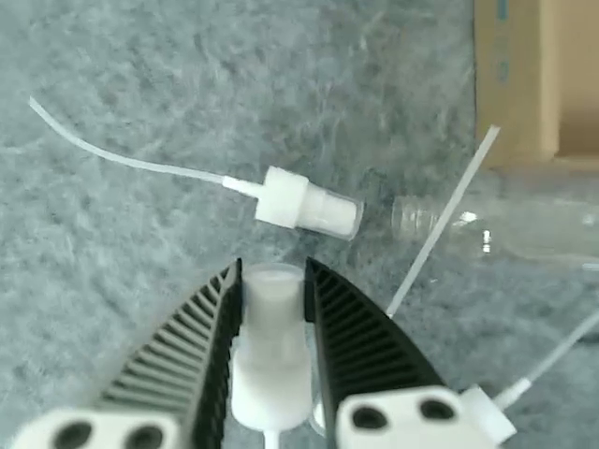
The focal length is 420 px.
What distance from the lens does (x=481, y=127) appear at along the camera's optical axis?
0.605ft

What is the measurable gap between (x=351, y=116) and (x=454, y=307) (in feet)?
0.308

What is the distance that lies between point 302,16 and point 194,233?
10.6 centimetres

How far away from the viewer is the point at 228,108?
18.5 cm

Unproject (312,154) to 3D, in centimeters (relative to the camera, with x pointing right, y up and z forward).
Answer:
(0.6, 3.1, 18.3)

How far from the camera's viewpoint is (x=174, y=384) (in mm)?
85

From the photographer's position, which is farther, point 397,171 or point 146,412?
point 397,171

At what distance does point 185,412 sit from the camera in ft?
0.256

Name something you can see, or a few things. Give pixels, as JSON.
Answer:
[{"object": "clear bottle", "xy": [416, 218]}]

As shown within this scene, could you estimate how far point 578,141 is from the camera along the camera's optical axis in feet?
0.645

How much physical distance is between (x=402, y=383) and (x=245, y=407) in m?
0.066

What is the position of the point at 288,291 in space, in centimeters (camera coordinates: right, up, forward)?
(-0.3, -1.9, 12.7)

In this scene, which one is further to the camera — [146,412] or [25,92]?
[25,92]

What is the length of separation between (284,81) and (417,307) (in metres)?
0.114

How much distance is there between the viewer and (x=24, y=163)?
0.186m

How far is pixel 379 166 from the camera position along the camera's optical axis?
7.26 inches

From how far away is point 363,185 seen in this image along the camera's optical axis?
18.4cm
